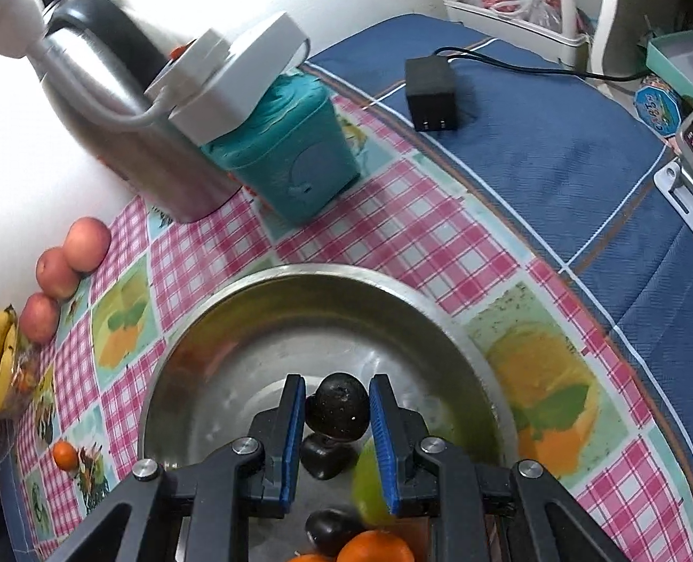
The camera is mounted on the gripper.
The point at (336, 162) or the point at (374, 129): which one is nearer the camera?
The point at (336, 162)

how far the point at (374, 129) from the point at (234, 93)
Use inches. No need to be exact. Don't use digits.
Six inches

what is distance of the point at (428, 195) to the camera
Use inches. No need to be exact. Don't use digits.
Nine inches

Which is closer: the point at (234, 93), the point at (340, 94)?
The point at (234, 93)

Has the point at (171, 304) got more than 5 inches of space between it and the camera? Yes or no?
Yes

